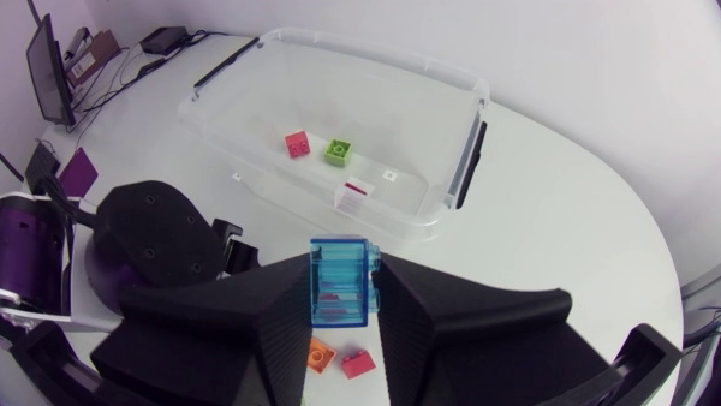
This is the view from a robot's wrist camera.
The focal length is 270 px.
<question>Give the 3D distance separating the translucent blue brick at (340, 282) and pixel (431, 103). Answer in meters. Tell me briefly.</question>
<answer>Measured in 3D, the distance from the translucent blue brick at (340, 282) to pixel (431, 103) is 0.246 m.</answer>
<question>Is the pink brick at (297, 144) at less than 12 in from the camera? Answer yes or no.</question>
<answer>no</answer>
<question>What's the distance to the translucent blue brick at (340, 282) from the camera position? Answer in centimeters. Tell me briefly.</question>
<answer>The distance between the lens and the translucent blue brick at (340, 282) is 9.6 cm.</answer>
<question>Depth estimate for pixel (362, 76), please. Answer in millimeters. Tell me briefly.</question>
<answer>The depth of pixel (362, 76) is 289 mm.</answer>
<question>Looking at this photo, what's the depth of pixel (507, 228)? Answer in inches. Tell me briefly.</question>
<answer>Seen from the camera, pixel (507, 228) lies at a depth of 13.6 in.</answer>
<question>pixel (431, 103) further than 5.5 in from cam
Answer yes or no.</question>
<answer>yes</answer>
